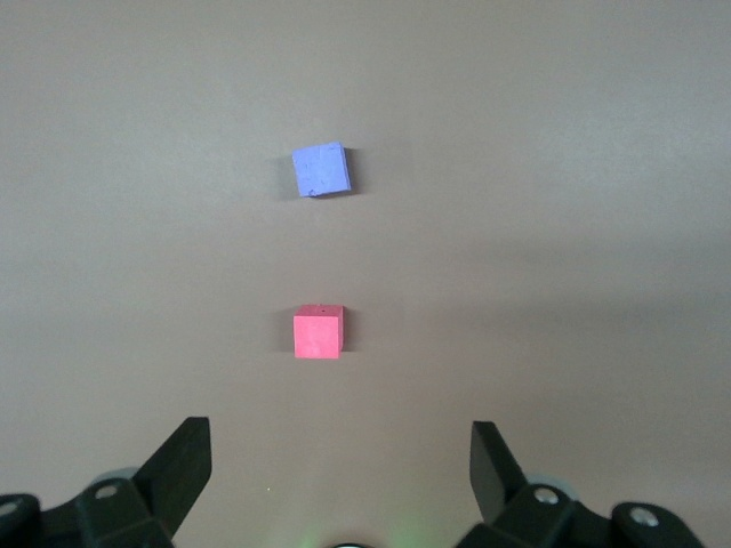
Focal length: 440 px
Question: Distance from camera: which is greater, the point at 431,54 or the point at 95,464?
Answer: point at 95,464

Question: Find the distance between the point at 356,264 and the camera. In cm, please. Round it. Just the number.
Answer: 63

Question: From where this photo was taken, how far away is the point at 254,195? In cm, please. Round it. Just the number.
Answer: 61

Question: need distance the point at 105,217 to the point at 254,195
In cm, please. Round it. Just the number.
Answer: 22

Question: What is the depth value of the point at 105,217? In cm, please. Round it. Just the number.
Answer: 63

Question: Please tell me the depth of the point at 339,271 as seen from the camera. In cm, please. Round it. Just the number.
Answer: 63

Question: Under 44 centimeters from the camera, the point at 135,241? Write 1 for yes and 0 for no.
Answer: 0

